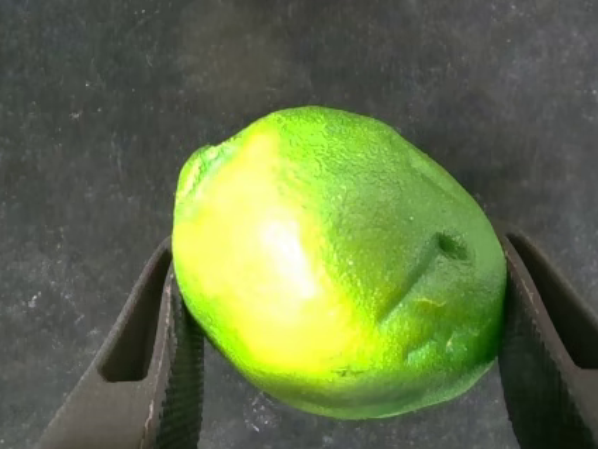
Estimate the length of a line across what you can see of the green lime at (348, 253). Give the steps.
Physical span ≈ 5.6 cm
Edge pixels: (237, 366), (438, 164)
Span in pixels = sqrt((438 - 237)^2 + (366 - 164)^2) = 285 px
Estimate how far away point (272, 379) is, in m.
0.086
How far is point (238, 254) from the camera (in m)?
0.079
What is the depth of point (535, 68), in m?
0.135
